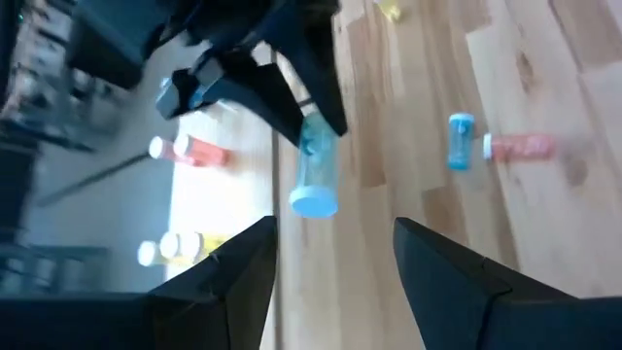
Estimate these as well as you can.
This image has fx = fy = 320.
i need the depth for the white cap at 314,203
Answer in m. Format: JSON
=> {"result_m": 0.18}
Give the lateral move that would center the gripper on the white cap at 314,203. Answer in m. Format: JSON Count right as positive.
=> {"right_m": -0.01}
